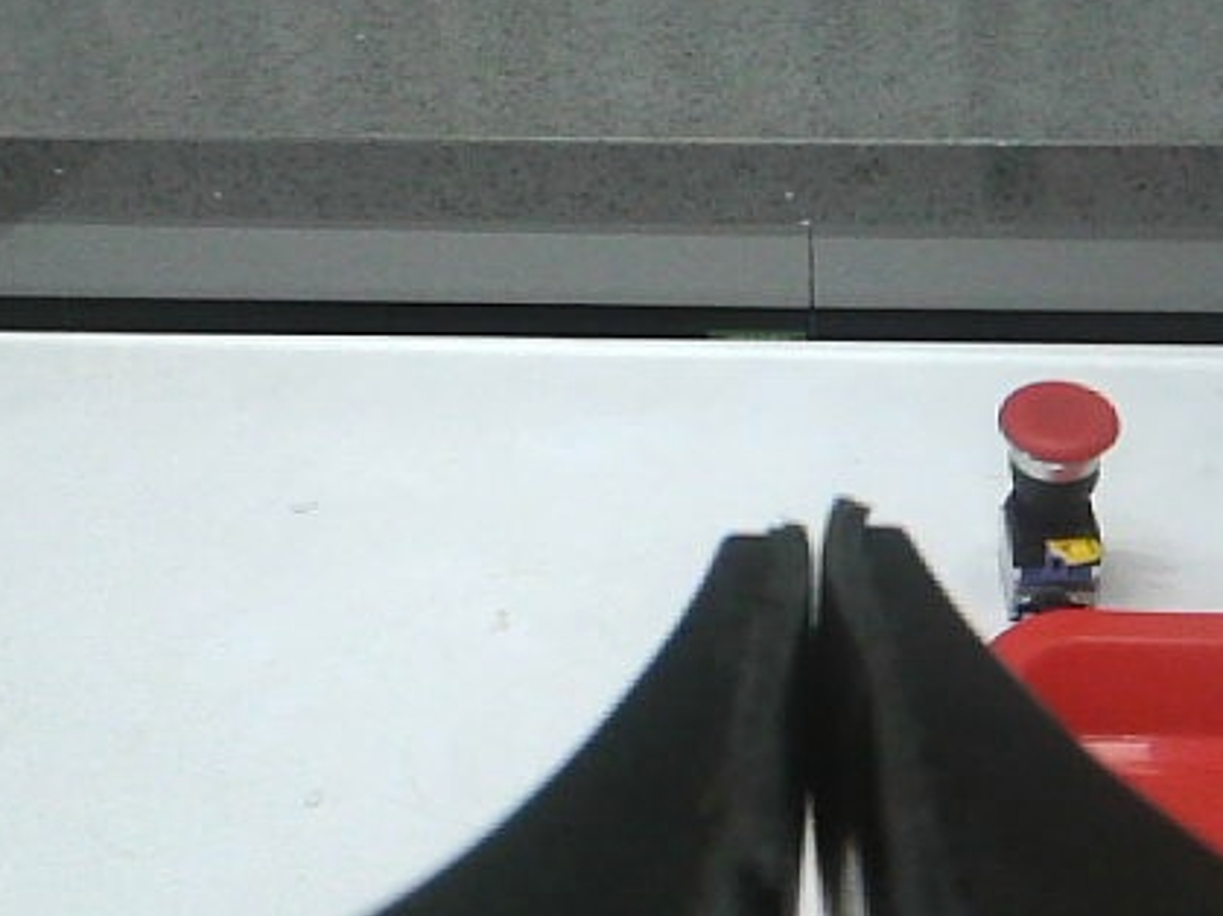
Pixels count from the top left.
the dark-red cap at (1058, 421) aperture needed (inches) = 1.5
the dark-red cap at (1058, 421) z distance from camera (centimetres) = 45.4
